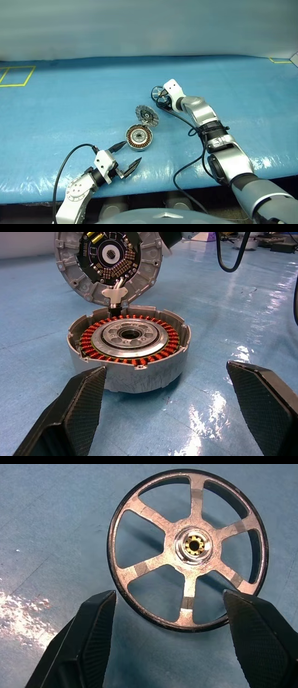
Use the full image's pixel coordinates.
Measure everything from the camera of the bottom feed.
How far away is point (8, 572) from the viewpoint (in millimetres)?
130

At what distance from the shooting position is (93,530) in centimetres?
15.0

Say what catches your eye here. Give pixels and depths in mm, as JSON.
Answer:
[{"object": "spoked rotor", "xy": [189, 548], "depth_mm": 114}]

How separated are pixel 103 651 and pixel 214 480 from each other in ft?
0.334

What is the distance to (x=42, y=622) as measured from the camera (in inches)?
4.87

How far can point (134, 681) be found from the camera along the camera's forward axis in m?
0.123

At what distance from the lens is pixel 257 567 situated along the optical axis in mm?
114

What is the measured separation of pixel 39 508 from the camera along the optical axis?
0.487ft

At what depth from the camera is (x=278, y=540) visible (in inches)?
7.07

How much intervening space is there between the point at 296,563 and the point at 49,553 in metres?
0.192

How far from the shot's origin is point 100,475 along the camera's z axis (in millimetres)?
167

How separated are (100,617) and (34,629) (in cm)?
7.0

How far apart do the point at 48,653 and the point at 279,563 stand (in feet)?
0.587

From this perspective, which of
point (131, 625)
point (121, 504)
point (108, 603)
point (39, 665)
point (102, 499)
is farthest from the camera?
point (102, 499)

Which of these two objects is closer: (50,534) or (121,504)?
(121,504)

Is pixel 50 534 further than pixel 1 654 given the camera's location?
Yes

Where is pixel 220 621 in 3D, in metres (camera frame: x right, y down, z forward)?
(0.037, 0.024, 0.108)

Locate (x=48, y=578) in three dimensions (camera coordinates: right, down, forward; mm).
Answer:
(-65, 2, 133)
